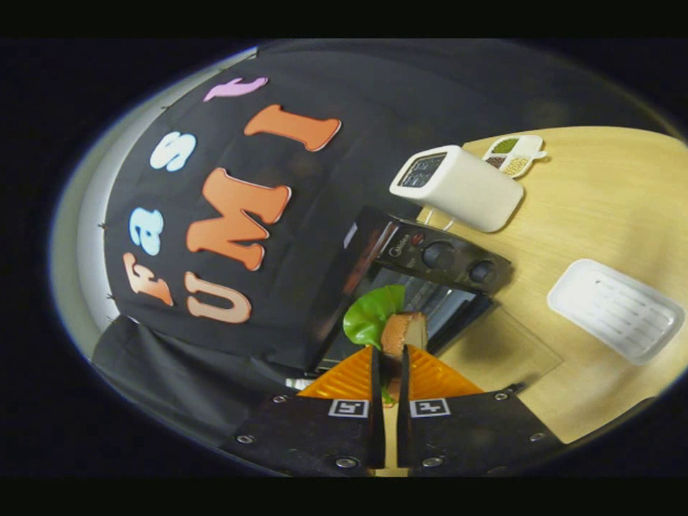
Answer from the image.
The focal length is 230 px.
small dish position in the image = column 514, row 155
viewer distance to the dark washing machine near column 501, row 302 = Not in view
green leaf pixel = column 372, row 315
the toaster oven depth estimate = 10.2 in
